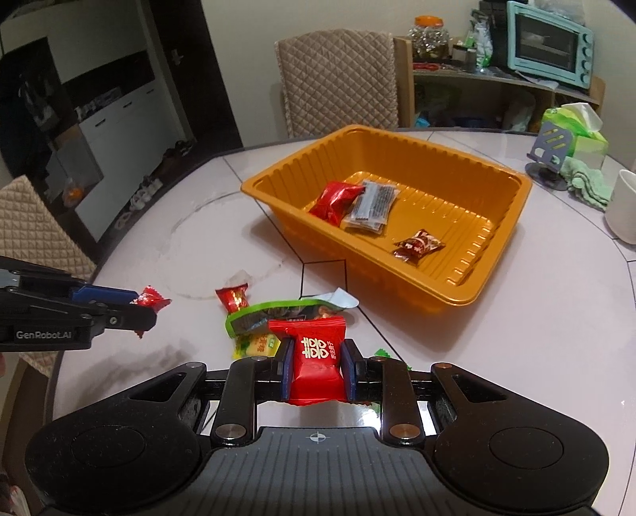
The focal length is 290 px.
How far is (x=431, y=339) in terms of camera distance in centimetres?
23.9

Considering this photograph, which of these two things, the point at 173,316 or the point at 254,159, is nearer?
the point at 173,316

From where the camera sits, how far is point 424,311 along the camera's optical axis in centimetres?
25.9

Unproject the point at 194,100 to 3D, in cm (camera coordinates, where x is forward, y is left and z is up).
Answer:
(247.0, 126.1, 178.2)

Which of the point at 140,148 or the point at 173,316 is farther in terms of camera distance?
the point at 140,148

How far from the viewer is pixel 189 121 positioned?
2.662m

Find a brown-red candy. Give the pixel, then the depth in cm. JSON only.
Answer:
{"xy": [419, 244], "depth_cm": 28.8}

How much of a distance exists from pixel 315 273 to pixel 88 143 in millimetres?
2257

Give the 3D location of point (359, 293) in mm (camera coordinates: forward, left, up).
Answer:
(286, -40, -18)

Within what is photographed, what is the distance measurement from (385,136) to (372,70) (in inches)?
29.83

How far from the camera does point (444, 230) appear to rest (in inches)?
12.61

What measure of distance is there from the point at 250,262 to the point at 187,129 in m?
3.129

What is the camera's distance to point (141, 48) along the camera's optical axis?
1.842m

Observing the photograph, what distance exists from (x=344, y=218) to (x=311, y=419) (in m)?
0.231

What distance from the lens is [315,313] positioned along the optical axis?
0.830ft

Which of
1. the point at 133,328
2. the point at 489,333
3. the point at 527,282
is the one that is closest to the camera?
the point at 133,328

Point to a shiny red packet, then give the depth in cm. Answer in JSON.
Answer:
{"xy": [336, 200], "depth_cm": 33.8}

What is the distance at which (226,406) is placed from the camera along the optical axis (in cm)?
6.6

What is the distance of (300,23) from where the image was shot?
0.911 meters
